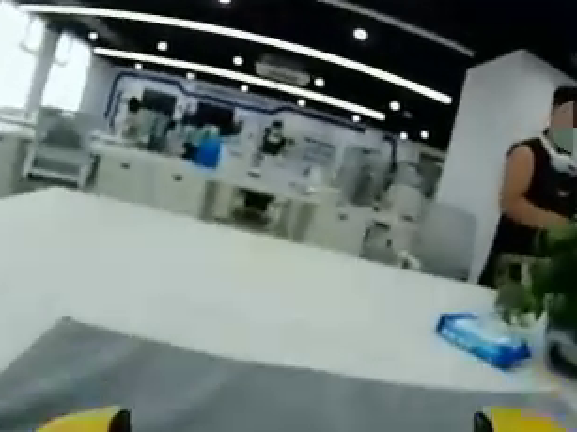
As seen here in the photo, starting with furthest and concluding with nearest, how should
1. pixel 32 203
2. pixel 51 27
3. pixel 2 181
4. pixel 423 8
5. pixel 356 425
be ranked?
pixel 51 27 → pixel 423 8 → pixel 2 181 → pixel 32 203 → pixel 356 425

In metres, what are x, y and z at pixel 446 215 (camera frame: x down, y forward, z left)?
(-0.019, 2.397, -0.999)

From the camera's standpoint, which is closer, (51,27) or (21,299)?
(21,299)

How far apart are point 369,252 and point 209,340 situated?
2.69 m

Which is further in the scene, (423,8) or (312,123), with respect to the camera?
(312,123)

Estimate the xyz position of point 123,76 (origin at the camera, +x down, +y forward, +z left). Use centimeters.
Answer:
(-211.4, 532.2, 244.0)

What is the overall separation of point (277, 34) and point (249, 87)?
87.8 centimetres

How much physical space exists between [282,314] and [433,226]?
79.55 inches

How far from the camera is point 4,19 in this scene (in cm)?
351.5

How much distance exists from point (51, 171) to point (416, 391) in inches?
107.95

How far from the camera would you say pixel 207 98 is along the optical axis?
5.43m

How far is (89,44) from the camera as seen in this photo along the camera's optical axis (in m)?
5.18

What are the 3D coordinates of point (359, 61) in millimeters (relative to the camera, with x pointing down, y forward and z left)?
(-2063, 4952, -928)

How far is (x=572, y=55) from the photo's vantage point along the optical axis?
120.18 inches

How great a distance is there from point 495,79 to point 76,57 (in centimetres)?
554.1

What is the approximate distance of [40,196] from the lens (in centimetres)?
96.2

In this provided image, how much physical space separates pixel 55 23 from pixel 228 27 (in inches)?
103.66

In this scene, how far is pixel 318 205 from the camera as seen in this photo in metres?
2.98

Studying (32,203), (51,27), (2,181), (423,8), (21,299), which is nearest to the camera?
(21,299)

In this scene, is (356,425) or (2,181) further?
(2,181)

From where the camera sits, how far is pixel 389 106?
5393 millimetres

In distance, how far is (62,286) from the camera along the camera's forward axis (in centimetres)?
47.9

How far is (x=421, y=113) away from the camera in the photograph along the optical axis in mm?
5338
